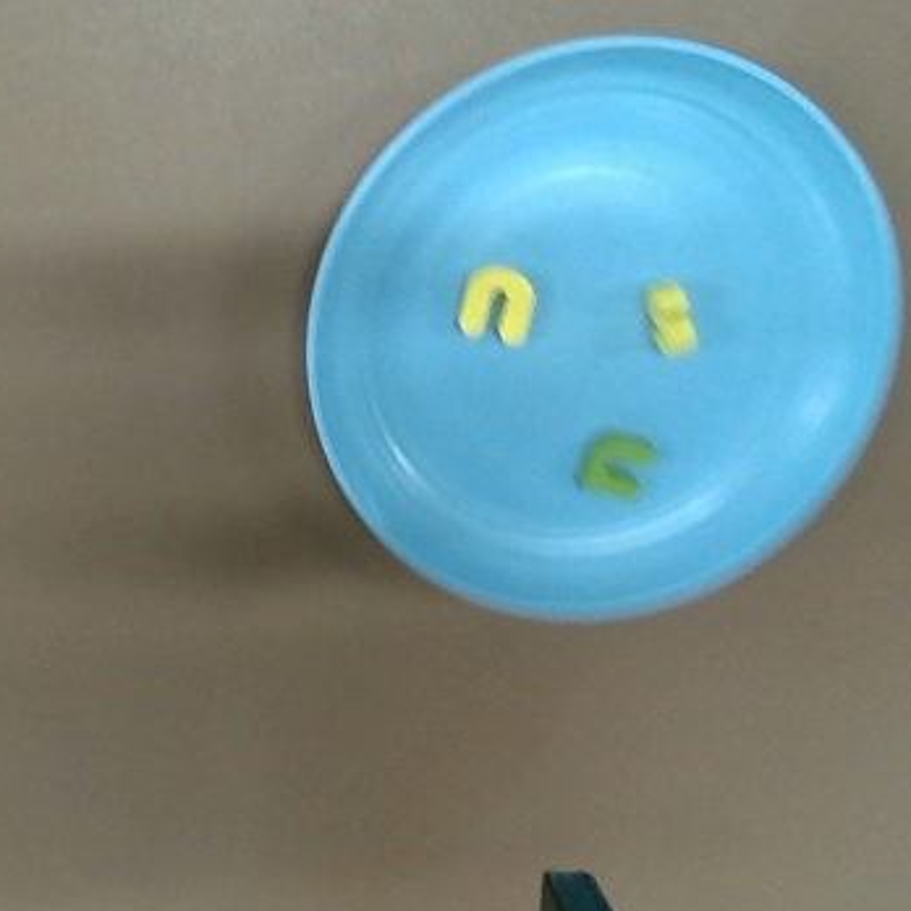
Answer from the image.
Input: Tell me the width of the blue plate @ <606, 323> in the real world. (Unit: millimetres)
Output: 197 mm
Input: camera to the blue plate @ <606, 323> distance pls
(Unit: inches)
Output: 13.9 in
